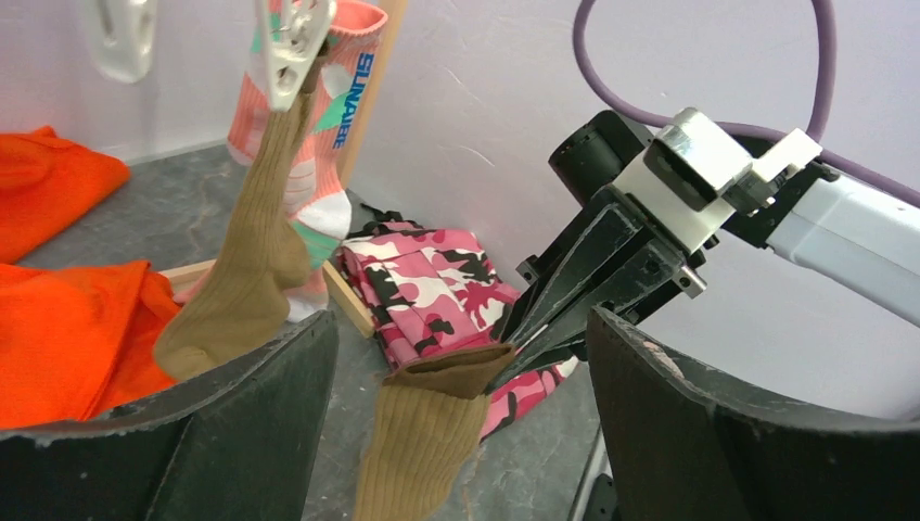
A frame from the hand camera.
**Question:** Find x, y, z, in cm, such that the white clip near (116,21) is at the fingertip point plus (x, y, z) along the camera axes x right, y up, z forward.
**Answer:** (-10.2, 9.0, -1.1)

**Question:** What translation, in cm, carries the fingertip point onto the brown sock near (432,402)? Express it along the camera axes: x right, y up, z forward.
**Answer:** (-1.7, -5.6, 10.2)

